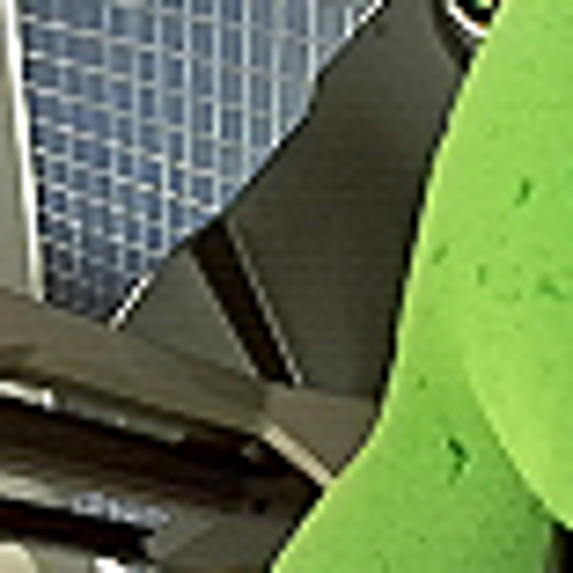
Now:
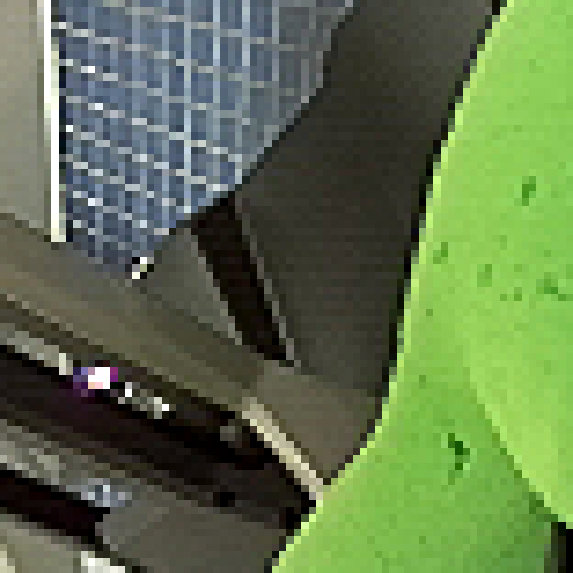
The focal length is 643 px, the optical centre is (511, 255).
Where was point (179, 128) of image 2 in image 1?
[156, 150]
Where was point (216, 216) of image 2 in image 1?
[212, 240]
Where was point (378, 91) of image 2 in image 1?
[359, 131]
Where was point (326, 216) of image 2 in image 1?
[316, 237]
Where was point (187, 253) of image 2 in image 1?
[188, 275]
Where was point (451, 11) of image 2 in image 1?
[420, 65]
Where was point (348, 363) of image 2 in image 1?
[343, 364]
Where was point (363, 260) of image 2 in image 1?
[352, 275]
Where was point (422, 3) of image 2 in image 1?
[394, 58]
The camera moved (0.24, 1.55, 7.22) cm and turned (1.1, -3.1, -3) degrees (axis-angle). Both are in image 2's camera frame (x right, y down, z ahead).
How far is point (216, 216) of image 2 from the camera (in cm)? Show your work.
In image 1: (212, 240)
Lens distortion: small
With the camera's turn undone = (212, 240) rotated by (-1.1, 3.1, 3) degrees = (254, 238)
Disparity in x = 254 − 216 = 38 px
Pixels from centre = 254 − 511 = -257 px
Depth = (focal length × move right − pixels from centre × move ahead) ÷ disparity = (643 × 0.24 − (-257) × 7.22) ÷ 38 = (154.32 − (-1855.54)) ÷ 38 = 2009.86 ÷ 38 = 52.9 cm
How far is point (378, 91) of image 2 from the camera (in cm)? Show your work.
In image 1: (359, 131)
Lens distortion: small
With the camera's turn undone = (359, 131) rotated by (-1.1, 3.1, 3) degrees = (402, 138)
Disparity in y = 138 − 91 = 47 px
Pixels from centre = 138 − 255 = -117 px
Depth = (focal length × move down − pixels from centre × move ahead) ÷ disparity = (643 × 1.55 − (-117) × 7.22) ÷ 47 = (996.65 − (-844.74)) ÷ 47 = 1841.39 ÷ 47 = 39.2 cm
